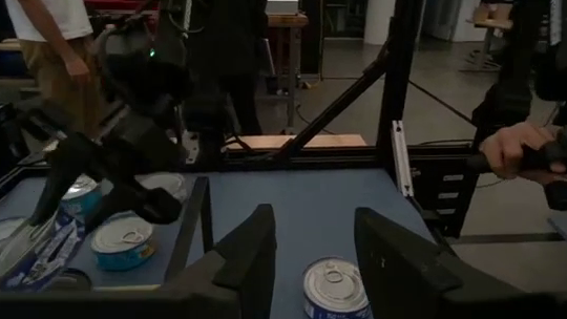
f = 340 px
camera proximity pixel (250,277) vs pixel (174,99) = pixel (250,277)
pixel (523,257) observed depth = 160.7cm
pixel (295,209) depth = 58.0cm
further back: pixel (14,212) or pixel (511,93) = pixel (511,93)
